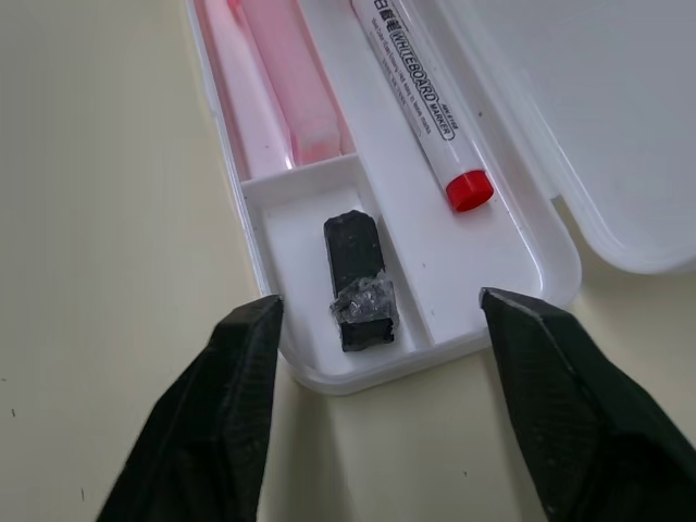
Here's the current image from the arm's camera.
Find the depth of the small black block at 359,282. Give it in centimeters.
About 11.9 centimetres.
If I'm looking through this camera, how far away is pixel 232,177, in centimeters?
About 14.4 centimetres from the camera.
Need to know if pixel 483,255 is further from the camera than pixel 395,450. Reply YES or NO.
YES
